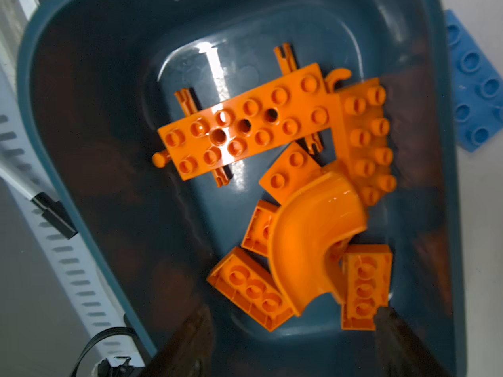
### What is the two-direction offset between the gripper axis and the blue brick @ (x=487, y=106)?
10 centimeters right and 5 centimeters up, then it's aligned.

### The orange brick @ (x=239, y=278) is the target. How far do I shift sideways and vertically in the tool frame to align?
The in-plane displacement from the gripper axis to the orange brick @ (x=239, y=278) amounts to 3 centimeters left and 7 centimeters down.

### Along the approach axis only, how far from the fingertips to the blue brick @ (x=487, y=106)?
7 centimeters or so.

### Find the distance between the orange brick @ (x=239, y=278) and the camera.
Roughly 19 centimeters.

